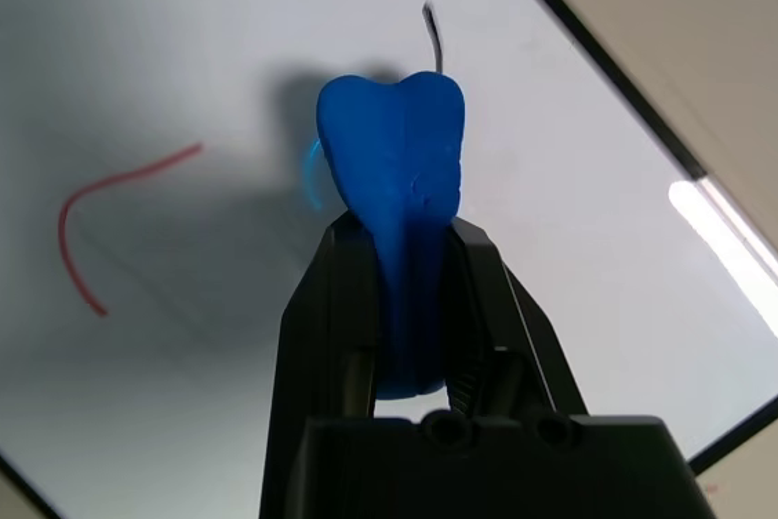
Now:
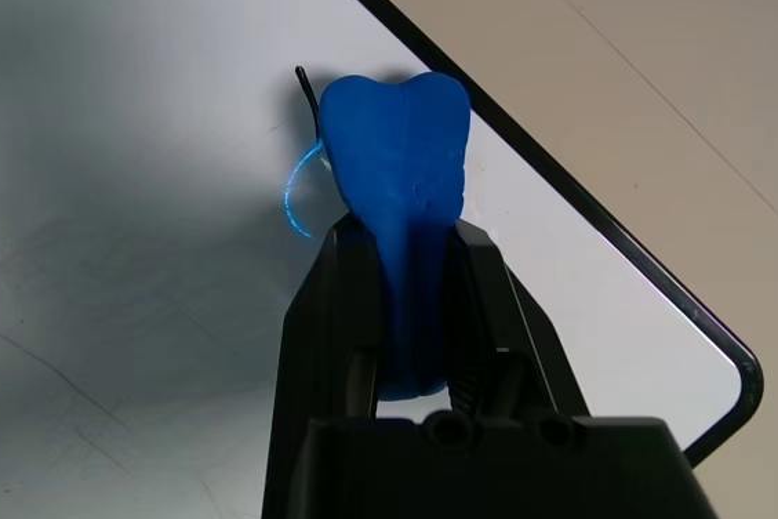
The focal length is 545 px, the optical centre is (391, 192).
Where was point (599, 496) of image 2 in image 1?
on the gripper
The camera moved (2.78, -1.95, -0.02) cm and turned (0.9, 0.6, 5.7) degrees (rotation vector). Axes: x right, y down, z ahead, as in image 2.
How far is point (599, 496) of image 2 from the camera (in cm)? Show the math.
In image 1: it moves with the camera, so can't triangulate
Estimated depth ≈ 5.8 cm
